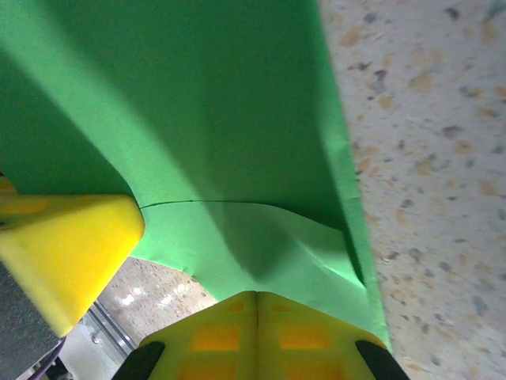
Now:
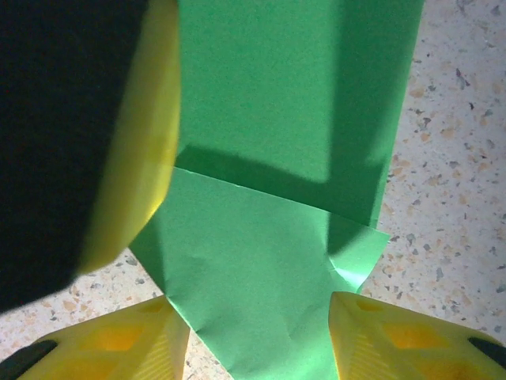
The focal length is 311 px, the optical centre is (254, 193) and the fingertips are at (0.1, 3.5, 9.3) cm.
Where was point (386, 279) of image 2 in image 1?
[400, 306]
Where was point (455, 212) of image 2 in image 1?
[478, 210]
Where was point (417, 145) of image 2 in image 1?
[380, 118]
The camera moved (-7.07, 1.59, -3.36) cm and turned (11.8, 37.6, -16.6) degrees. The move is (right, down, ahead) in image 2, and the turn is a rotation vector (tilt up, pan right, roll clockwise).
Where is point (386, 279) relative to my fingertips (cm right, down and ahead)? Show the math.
In image 1: (400, 306)
Lens distortion: small
Corrected for the turn = (400, 306) rotated by (-11.8, -37.6, 16.6) degrees = (140, 389)
Disparity in x = 140 − 386 = -246 px
Pixels from centre = 140 − 254 = -114 px
Depth = (focal length × move right − pixels from centre × move ahead) / disparity = (311 × (-7.07) − (-114) × (-3.36)) / (-246) = (-2198.77 − 383.04) / (-246) = -2581.81 / (-246) = 10.5 cm
Right of the camera = (x − centre x) × depth / focal length = (386 − 254) × 10.5 / 311 = 4.5 cm
Down from the camera = (y − centre y) × depth / focal length = (279 − 193) × 10.5 / 311 = 2.9 cm
From the fingertips = (right, down, depth) − fingertips = (4.5, 2.9, 10.5) − (0.1, 3.5, 9.3) = (4.4, -0.6, 1.2) cm
Between the fingers? maybe
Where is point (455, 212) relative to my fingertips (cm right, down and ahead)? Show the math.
In image 1: (478, 210)
Lens distortion: small
Corrected for the turn = (478, 210) rotated by (-11.8, -37.6, 16.6) degrees = (229, 295)
Disparity in x = 229 − 455 = -226 px
Pixels from centre = 229 − 254 = -25 px
Depth = (focal length × move right − pixels from centre × move ahead) / disparity = (311 × (-7.07) − (-25) × (-3.36)) / (-226) = (-2198.77 − 84) / (-226) = -2282.77 / (-226) = 10.1 cm
Right of the camera = (x − centre x) × depth / focal length = (455 − 254) × 10.1 / 311 = 6.5 cm
Down from the camera = (y − centre y) × depth / focal length = (212 − 193) × 10.1 / 311 = 0.6 cm
From the fingertips = (right, down, depth) − fingertips = (6.5, 0.6, 10.1) − (0.1, 3.5, 9.3) = (6.4, -2.9, 0.8) cm
Between the fingers? no
